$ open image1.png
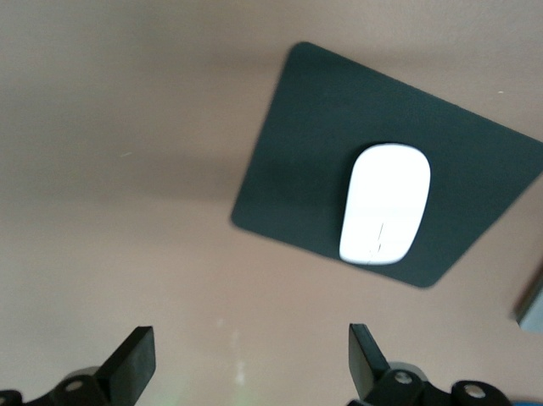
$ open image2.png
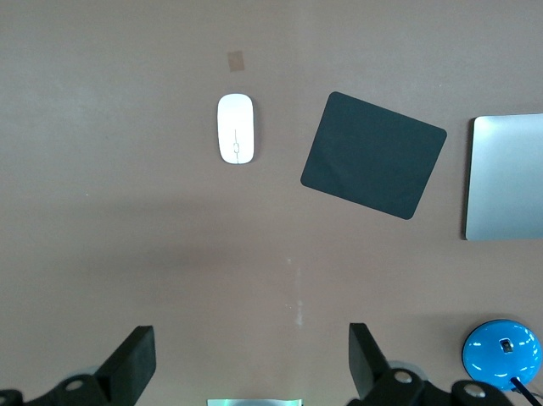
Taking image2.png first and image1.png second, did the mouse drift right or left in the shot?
Right.

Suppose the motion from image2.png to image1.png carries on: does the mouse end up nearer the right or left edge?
Right.

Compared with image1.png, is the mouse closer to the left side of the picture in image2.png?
Yes.

